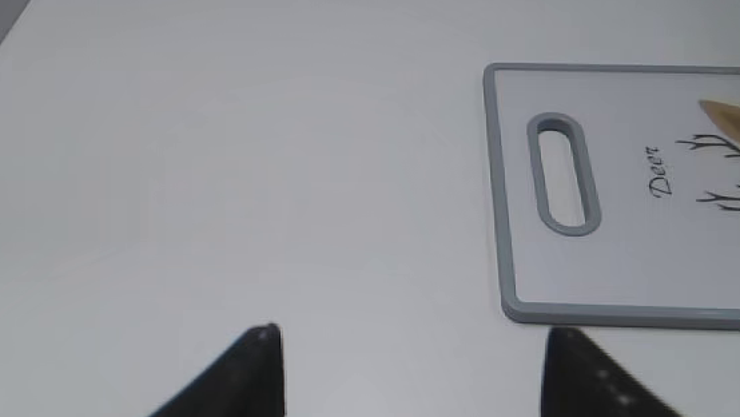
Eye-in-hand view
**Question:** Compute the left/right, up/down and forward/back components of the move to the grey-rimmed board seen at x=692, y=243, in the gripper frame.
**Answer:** Right by 177 millimetres, down by 96 millimetres, forward by 273 millimetres.

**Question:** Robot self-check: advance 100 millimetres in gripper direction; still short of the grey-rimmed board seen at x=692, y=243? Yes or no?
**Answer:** Yes.

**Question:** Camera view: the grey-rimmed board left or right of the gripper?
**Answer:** right

